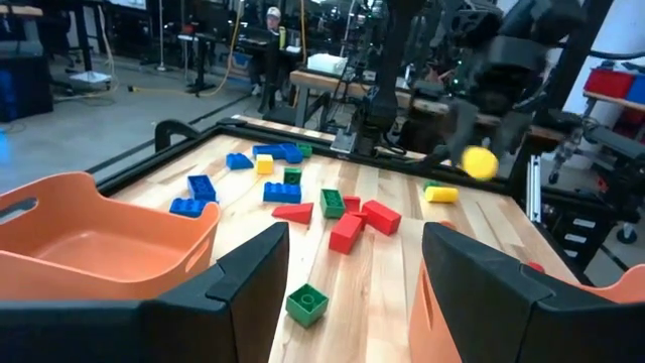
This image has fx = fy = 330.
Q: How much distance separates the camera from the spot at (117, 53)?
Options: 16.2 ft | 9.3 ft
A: 16.2 ft
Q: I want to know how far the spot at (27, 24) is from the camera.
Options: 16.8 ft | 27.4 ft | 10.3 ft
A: 10.3 ft
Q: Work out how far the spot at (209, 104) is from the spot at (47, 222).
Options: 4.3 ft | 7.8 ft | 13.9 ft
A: 13.9 ft
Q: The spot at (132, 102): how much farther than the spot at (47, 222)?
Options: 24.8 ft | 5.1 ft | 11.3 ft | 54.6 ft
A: 11.3 ft
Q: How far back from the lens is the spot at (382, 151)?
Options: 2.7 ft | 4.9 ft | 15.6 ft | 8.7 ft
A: 2.7 ft
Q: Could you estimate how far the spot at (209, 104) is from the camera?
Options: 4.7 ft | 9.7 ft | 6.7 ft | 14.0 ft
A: 14.0 ft
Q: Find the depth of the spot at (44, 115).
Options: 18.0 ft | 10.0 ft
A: 10.0 ft
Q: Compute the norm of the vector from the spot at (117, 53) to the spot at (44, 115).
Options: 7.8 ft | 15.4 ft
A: 7.8 ft
